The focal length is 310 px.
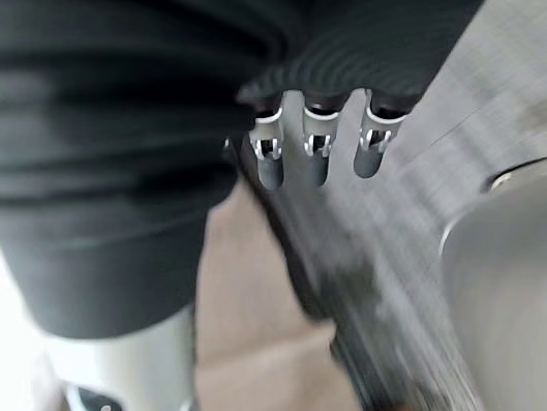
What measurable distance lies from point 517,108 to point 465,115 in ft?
0.243

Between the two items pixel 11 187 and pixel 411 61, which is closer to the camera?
pixel 11 187

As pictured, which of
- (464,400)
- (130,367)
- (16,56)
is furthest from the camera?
(464,400)

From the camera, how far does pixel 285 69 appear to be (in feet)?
0.249

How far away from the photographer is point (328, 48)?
72 millimetres

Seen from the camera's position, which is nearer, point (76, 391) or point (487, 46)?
point (76, 391)

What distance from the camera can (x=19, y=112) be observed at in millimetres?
44

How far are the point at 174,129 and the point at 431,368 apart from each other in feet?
2.180

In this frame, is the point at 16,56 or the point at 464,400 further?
the point at 464,400

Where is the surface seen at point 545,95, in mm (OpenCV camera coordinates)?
(435, -175, 507)

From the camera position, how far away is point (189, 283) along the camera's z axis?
0.223 feet

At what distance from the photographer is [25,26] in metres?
0.039

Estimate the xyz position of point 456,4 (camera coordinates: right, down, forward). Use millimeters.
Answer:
(37, -40, 65)

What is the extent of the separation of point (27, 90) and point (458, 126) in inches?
25.89

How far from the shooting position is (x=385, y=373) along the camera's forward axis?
0.599 meters

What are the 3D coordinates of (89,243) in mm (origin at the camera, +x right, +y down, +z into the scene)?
(-31, 7, 53)

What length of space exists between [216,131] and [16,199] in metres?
0.034

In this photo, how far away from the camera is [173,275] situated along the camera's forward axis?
64mm

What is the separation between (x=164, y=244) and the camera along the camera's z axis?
6.0cm

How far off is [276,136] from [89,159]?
11.5 cm

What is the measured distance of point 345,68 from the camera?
79 millimetres

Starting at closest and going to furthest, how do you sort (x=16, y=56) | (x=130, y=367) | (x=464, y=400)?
(x=16, y=56), (x=130, y=367), (x=464, y=400)

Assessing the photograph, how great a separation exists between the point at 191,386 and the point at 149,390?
0.013 metres
